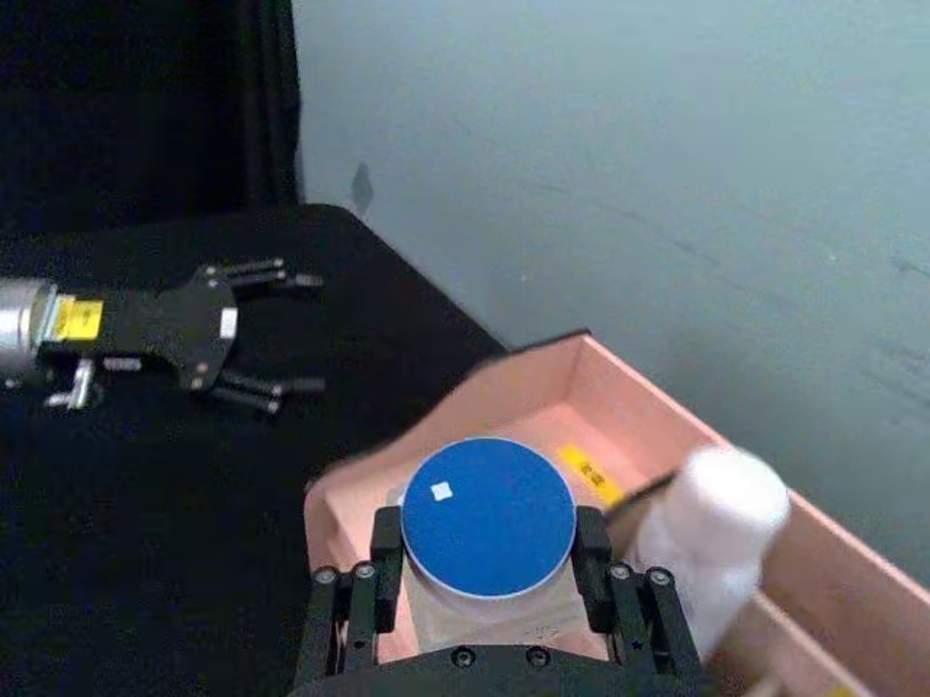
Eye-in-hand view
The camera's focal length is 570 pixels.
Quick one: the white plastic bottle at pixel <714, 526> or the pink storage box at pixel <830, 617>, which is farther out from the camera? pink storage box
